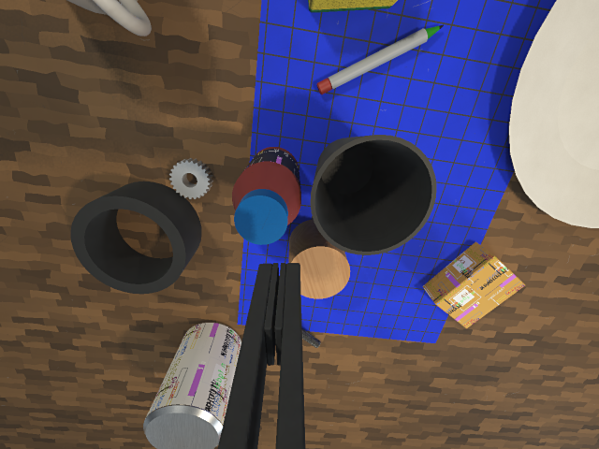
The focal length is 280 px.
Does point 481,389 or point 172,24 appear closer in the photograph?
point 172,24

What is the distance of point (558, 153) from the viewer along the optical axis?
0.26 meters

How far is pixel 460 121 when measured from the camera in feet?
0.83

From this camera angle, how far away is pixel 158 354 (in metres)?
0.36

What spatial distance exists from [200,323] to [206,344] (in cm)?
4.3

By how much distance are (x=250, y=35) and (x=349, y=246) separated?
0.618ft

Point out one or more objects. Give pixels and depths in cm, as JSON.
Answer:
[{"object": "bottle", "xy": [264, 202], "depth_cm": 15.1}, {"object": "pen", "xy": [376, 59], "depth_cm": 22.5}, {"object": "box", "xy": [473, 285], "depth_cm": 28.8}, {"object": "can", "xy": [195, 390], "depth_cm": 25.8}, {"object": "cup", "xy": [372, 193], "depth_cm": 25.5}, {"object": "cylinder", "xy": [317, 262], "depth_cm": 24.1}]

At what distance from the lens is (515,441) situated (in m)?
0.46

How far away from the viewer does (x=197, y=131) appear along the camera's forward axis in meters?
0.25

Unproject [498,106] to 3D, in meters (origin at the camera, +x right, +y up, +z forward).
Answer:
(0.180, 0.107, 0.250)

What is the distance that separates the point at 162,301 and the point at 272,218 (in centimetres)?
24.8

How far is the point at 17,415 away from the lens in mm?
405

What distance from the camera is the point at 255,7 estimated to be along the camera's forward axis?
0.22m

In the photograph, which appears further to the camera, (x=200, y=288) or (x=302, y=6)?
(x=200, y=288)

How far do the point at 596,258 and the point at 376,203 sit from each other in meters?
0.29

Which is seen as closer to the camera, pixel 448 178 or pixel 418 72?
pixel 418 72

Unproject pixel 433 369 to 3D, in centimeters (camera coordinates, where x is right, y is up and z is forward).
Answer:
(18.7, -20.3, 38.5)

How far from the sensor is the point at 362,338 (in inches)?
14.12
